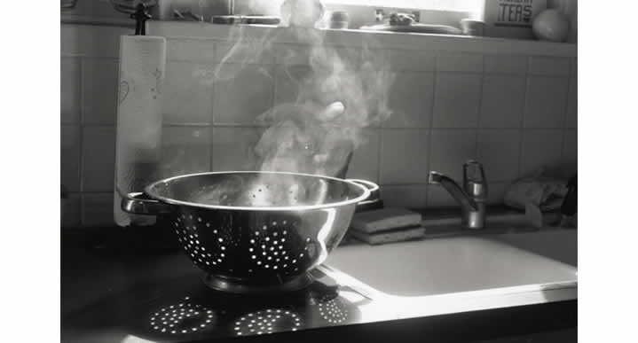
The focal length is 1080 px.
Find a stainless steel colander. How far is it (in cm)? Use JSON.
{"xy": [253, 223], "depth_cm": 124.8}
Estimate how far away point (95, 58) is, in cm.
156.1
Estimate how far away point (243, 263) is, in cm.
127.4
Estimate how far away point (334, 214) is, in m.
1.285
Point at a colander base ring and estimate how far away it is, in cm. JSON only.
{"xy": [255, 287], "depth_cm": 131.2}
